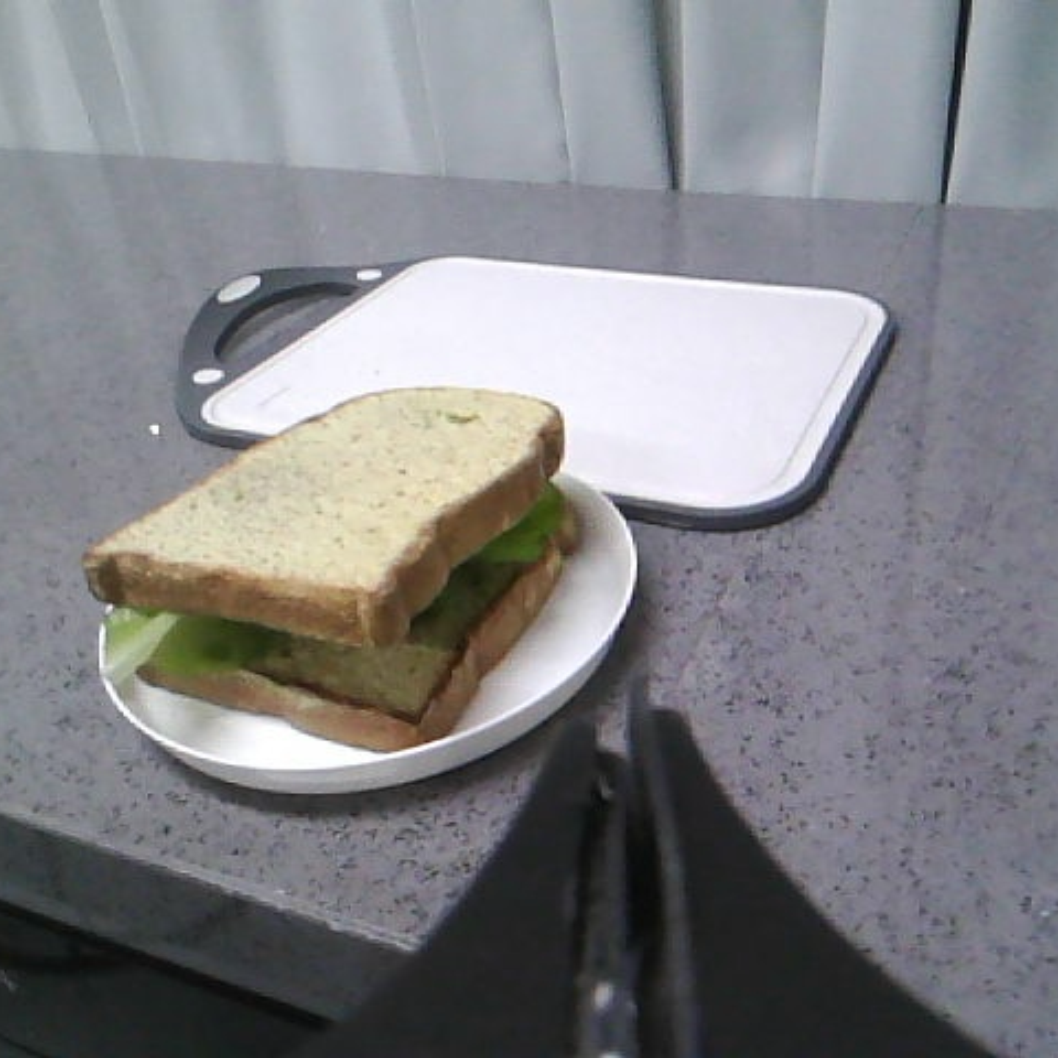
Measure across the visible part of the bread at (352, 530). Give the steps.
Actual span ≈ 13.6 cm
Edges: (191, 611), (563, 425)
Span in the image = sqrt((563 - 191)^2 + (611 - 425)^2) = 416 px
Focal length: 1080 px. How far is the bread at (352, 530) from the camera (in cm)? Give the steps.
Distance = focal length * actual span / span in the image = 1080 * 13.6 / 416 = 35.3 cm
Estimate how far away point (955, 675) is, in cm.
35.2
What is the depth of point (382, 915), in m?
0.288
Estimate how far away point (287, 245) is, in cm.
76.8
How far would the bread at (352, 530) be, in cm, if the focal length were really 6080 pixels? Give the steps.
Distance = focal length * actual span / span in the image = 6080 * 13.6 / 416 = 198.8 cm
